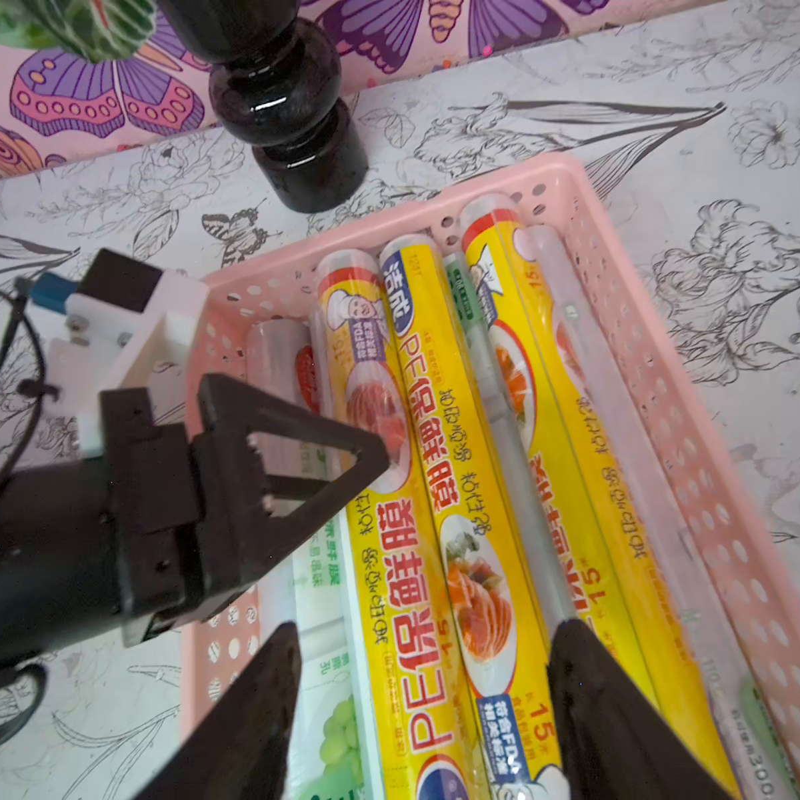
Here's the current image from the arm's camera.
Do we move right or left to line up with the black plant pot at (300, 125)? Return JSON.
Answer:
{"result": "left"}
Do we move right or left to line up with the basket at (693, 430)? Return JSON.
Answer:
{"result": "right"}
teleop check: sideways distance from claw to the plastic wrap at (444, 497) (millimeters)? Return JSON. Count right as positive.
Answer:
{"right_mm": 6}
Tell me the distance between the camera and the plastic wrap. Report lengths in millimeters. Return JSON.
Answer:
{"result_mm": 213}
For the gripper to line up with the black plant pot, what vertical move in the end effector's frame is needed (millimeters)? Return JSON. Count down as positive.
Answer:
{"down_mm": -105}
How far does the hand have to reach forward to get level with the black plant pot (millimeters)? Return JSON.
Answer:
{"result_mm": 319}
